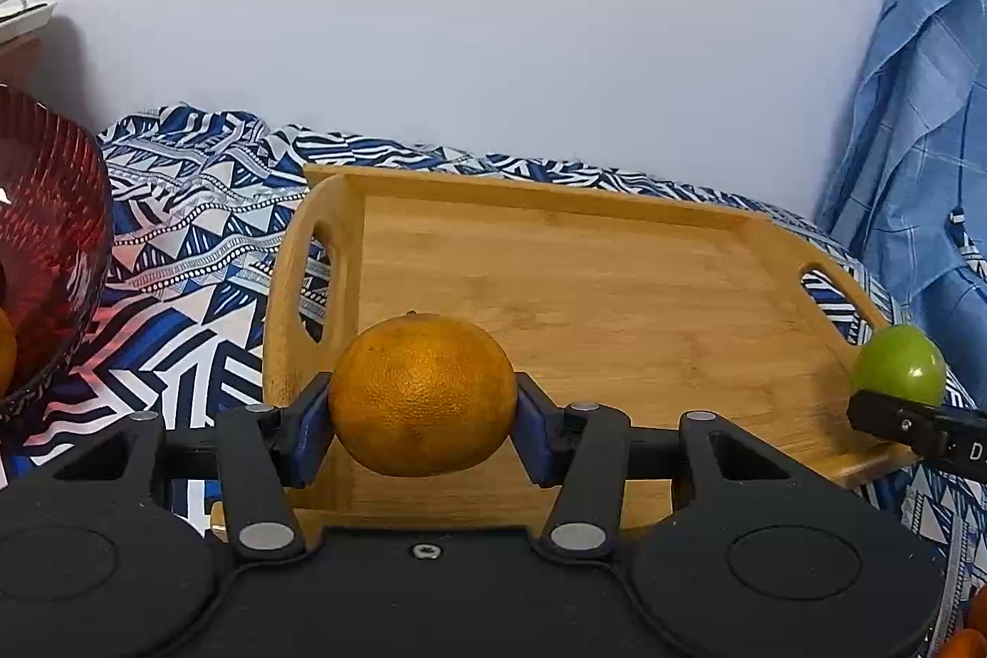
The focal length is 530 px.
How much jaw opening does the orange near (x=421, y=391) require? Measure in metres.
about 0.044 m
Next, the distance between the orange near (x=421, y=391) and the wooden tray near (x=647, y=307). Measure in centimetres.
about 21.1 cm
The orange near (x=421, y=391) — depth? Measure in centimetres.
about 11.1 cm
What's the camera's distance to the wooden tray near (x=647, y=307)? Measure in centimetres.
about 28.0 cm
